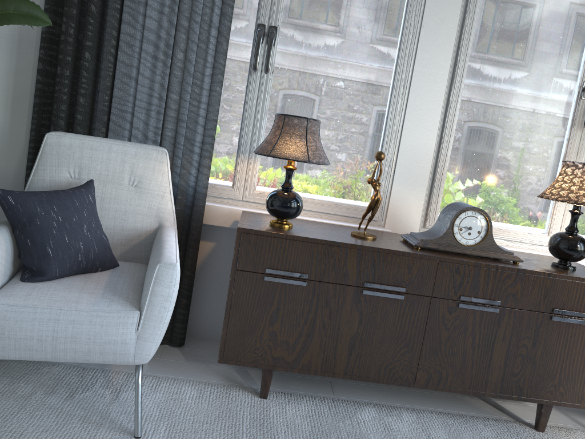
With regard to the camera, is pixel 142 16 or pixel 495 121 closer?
pixel 142 16

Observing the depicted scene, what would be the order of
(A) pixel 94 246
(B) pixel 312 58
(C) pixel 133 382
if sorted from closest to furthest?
(A) pixel 94 246, (C) pixel 133 382, (B) pixel 312 58

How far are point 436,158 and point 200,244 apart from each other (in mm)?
1089

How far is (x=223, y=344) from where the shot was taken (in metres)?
1.74

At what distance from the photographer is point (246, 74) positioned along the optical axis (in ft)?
6.99

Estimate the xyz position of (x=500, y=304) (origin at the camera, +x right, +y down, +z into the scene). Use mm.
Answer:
(728, 370, 1771)

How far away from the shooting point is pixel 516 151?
2.23 meters

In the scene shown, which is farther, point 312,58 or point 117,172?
point 312,58

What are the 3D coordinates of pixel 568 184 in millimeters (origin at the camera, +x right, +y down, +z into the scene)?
(995, -53, 1824)

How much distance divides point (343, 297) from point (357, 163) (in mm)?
686

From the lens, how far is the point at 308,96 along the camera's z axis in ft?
7.07

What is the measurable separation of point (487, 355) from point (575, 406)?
39 centimetres

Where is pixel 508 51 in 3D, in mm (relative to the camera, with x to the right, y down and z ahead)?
(927, -636, 2176)

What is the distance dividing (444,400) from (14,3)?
81.3 inches

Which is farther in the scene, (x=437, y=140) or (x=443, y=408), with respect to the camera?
(x=437, y=140)

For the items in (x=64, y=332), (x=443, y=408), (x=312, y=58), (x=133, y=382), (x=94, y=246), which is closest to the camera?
(x=64, y=332)

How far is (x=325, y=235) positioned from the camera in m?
1.79

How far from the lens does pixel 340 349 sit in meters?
1.76

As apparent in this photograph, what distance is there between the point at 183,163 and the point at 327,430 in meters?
1.11

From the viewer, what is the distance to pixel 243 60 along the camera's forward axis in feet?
6.97

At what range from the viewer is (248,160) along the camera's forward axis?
215cm

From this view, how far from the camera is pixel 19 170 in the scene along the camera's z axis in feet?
6.92

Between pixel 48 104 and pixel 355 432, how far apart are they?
1662mm
